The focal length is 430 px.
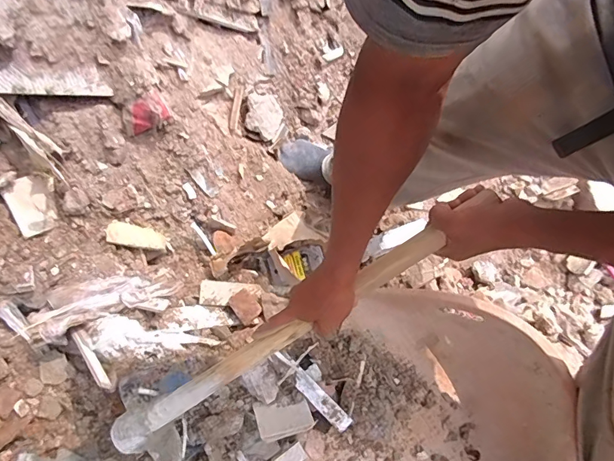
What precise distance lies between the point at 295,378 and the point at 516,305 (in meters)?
0.540

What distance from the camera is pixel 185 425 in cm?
70.5

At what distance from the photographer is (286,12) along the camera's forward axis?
40.90 inches

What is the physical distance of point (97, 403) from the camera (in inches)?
30.27

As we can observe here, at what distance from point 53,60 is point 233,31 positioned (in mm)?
401

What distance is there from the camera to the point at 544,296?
1038mm

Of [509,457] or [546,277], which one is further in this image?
[546,277]

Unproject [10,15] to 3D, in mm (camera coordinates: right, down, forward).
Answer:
(-481, -346, 679)

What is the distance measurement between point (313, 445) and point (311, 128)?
728mm

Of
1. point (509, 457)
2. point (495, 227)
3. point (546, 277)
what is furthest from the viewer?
point (546, 277)

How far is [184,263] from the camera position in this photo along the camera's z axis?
0.897 metres

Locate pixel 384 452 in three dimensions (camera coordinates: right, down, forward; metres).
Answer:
(0.148, 0.431, 0.812)

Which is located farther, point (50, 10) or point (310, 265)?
point (310, 265)

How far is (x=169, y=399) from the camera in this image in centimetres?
59.2

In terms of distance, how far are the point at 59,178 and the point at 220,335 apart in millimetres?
425

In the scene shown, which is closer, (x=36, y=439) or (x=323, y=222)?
(x=36, y=439)

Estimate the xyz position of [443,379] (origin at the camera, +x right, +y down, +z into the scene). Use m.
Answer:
(0.275, 0.306, 0.874)

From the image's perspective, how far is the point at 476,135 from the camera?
1.954 feet

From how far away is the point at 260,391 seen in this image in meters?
0.770

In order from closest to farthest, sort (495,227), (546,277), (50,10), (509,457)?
(495,227), (50,10), (509,457), (546,277)

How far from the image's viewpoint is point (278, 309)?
0.865 meters

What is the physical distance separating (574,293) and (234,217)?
81.9 cm

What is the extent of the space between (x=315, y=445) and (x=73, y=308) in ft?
1.705
